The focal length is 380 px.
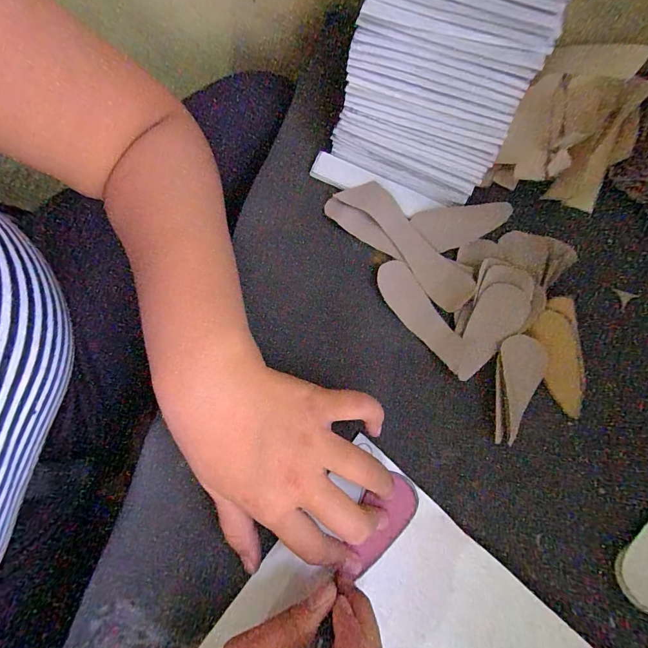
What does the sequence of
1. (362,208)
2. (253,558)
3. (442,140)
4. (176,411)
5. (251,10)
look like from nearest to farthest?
(176,411) < (253,558) < (442,140) < (362,208) < (251,10)

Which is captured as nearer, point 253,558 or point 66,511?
point 253,558

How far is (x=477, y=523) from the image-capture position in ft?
0.773

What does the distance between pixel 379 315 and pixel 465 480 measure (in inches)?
4.68

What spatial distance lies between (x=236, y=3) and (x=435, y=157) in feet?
0.921

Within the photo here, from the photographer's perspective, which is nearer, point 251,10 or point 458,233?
point 458,233

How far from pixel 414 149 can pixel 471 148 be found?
36mm

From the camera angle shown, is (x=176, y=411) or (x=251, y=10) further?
(x=251, y=10)

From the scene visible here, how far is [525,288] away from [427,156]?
0.368 feet

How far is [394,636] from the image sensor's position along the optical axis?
8.91 inches

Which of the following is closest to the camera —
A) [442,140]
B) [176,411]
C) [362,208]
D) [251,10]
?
[176,411]

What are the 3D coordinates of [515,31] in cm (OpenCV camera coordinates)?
(10.3, -15.7, 20.0)

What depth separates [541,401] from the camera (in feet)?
0.830

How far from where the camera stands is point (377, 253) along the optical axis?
0.898 ft

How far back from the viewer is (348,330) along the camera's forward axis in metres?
0.264

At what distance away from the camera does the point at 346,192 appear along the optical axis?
279mm

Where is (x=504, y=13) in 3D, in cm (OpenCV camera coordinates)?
(9.5, -16.3, 19.5)

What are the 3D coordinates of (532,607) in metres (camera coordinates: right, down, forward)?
(0.122, 0.166, 0.225)

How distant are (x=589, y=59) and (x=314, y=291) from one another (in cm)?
23.8

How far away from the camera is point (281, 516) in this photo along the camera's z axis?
0.199 meters

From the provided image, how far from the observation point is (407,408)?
0.821 feet

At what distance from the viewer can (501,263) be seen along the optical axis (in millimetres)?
263

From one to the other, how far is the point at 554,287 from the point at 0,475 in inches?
13.83
